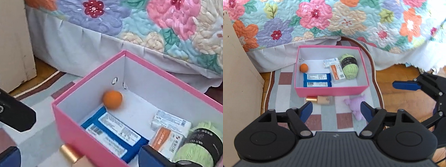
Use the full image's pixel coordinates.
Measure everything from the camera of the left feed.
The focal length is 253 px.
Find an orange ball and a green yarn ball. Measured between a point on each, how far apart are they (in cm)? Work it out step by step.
Orange ball: at (112, 99), depth ≈ 52.3 cm
Green yarn ball: at (199, 147), depth ≈ 38.0 cm
Offset in the image plane ≈ 15.3 cm
Depth offset = 52.3 - 38.0 = 14.3 cm
Distance = √(offset in the image plane² + depth offset²) = √(15.3² + 14.3²) = 20.9 cm
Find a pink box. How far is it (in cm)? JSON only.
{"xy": [96, 146], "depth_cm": 37.9}
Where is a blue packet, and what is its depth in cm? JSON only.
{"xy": [113, 132], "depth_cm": 48.0}
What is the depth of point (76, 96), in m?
0.47
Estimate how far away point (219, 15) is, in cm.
32.5
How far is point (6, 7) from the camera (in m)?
0.47
